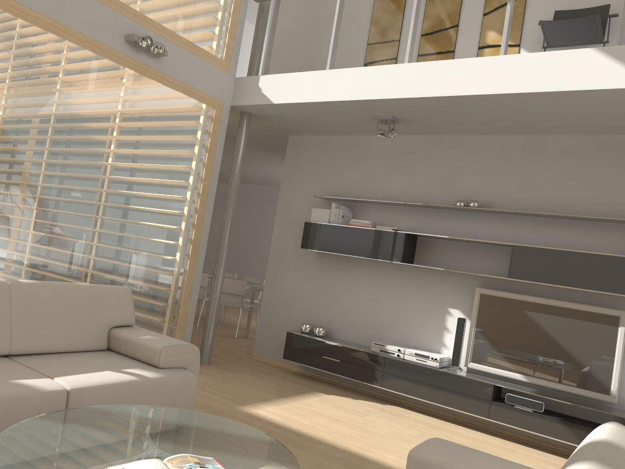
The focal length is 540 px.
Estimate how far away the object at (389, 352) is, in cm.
529.4
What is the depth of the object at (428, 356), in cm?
509.6
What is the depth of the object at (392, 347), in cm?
529.6
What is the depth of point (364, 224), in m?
5.619
